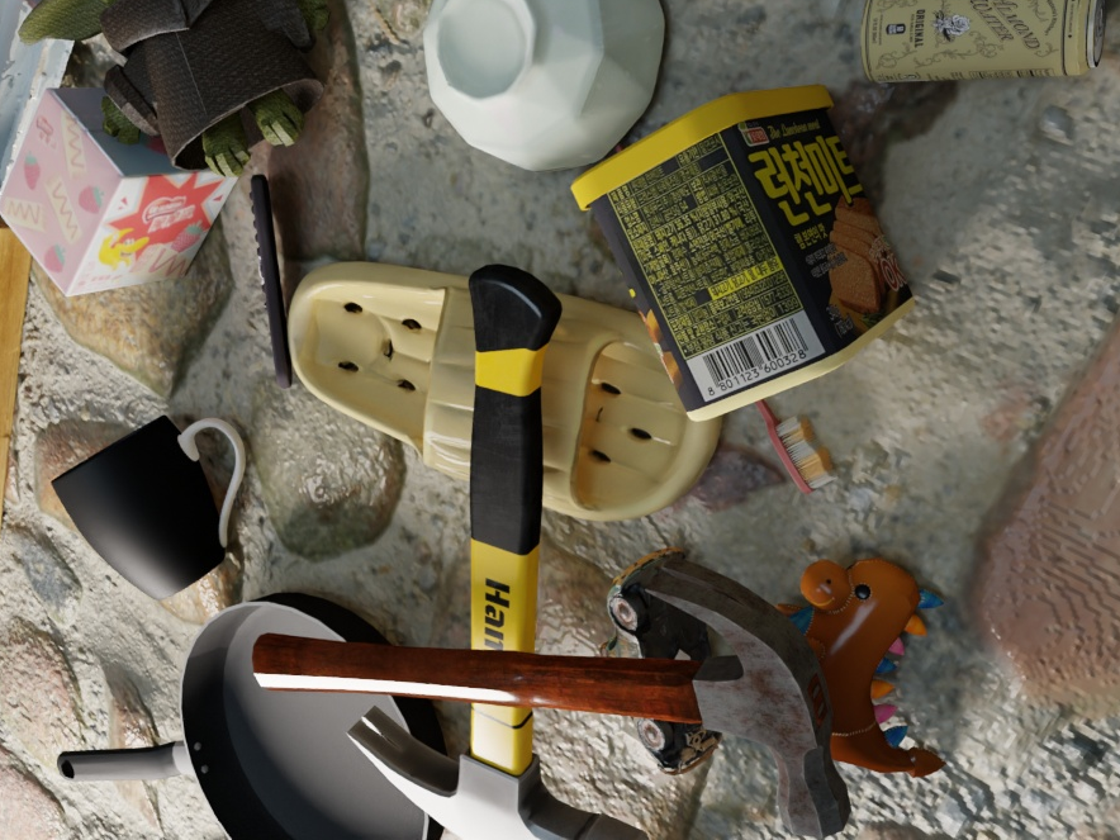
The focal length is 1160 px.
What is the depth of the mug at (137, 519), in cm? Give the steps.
Opposite edges: (85, 540), (245, 444)
Real size: about 11.9 cm
Size in pixels = sqrt((245 - 85)^2 + (540 - 444)^2) = 187 px
Distance from the camera = focal length * real size / size in pixels = 1160 * 11.9 / 187 = 73.8 cm
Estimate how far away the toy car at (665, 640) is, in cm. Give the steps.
Opposite edges: (632, 564), (696, 766)
Real size: about 10.5 cm
Size in pixels = sqrt((696 - 632)^2 + (766 - 564)^2) = 212 px
Distance from the camera = focal length * real size / size in pixels = 1160 * 10.5 / 212 = 57.5 cm
